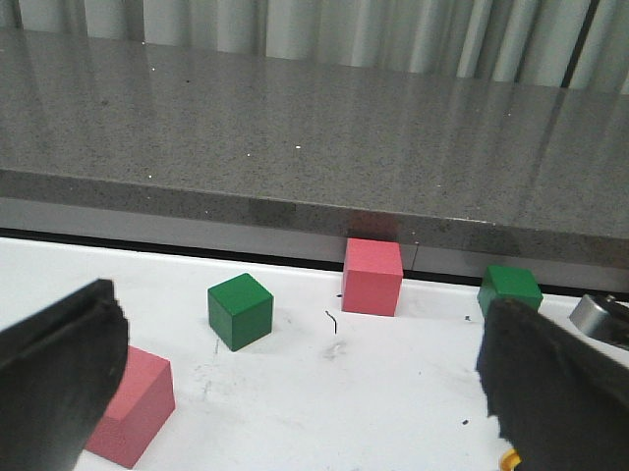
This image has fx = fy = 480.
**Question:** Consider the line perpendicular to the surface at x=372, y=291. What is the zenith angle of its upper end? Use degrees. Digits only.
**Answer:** 89

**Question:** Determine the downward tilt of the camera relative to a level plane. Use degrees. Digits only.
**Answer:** 34

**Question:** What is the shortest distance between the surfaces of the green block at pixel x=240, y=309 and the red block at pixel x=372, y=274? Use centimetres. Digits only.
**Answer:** 8.3

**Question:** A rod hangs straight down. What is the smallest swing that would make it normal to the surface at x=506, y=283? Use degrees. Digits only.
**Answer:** 2

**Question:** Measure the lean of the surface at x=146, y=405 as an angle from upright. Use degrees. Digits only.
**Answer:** 1

